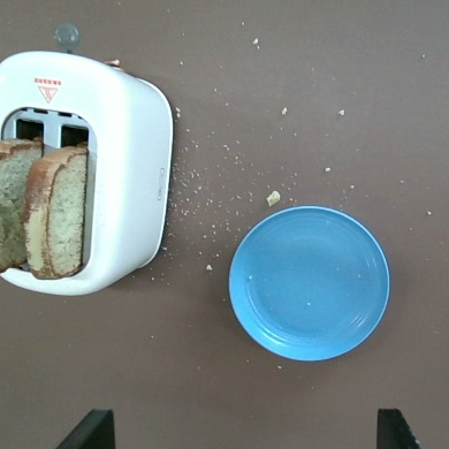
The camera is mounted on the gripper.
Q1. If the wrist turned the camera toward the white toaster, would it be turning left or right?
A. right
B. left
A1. B.

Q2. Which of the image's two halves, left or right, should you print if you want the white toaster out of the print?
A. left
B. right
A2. B.

